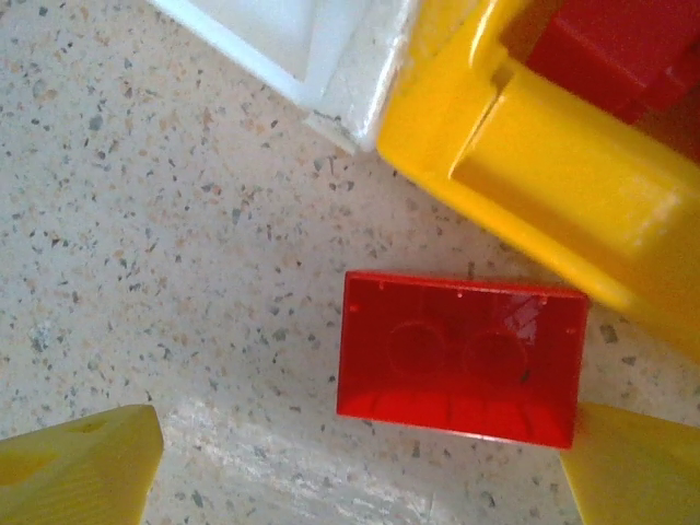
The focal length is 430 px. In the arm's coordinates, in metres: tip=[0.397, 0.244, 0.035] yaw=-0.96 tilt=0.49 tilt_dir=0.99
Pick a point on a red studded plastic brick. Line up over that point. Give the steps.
Red studded plastic brick: at (457, 356)
Going straight down, the gripper lands at: (358, 425)
Error right in the image ≈ 0.021 m
Error up in the image ≈ 0.016 m
Image right, in the arm's axes = (cos(yaw), sin(yaw)) = (cos(-0.96), sin(-0.96)) = (0.574, -0.819)
Image up, in the arm's axes = (-sin(yaw), cos(yaw)) = (0.819, 0.574)
Move = error right · image right + error up · image up = 0.021 · (0.574, -0.819) + 0.016 · (0.819, 0.574) = (0.025, -0.008) m
Target = tip + move = (0.397, 0.244) + (0.025, -0.008) = (0.422, 0.236) m
Length of the move = √(0.025² + (-0.008)²) = 0.026 m
Lined up before the move (within 0.02 m)? 0.026 ≥ 0.02, so no
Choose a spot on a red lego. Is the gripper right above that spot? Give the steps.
Red lego: at (626, 55)
Going straight down, the gripper lands at: (358, 425)
Error right in the image ≈ 0.046 m
Error up in the image ≈ 0.067 m
Image right, in the arm's axes = (cos(yaw), sin(yaw)) = (cos(-0.96), sin(-0.96)) = (0.574, -0.819)
Image up, in the arm's axes = (-sin(yaw), cos(yaw)) = (0.819, 0.574)
Move = error right · image right + error up · image up = 0.046 · (0.574, -0.819) + 0.067 · (0.819, 0.574) = (0.081, 0.001) m
Target = tip + move = (0.397, 0.244) + (0.081, 0.001) = (0.478, 0.245) m
Length of the move = √(0.081² + 0.001²) = 0.081 m
Lined up (within 0.02 m)? 0.081 ≥ 0.02, so no
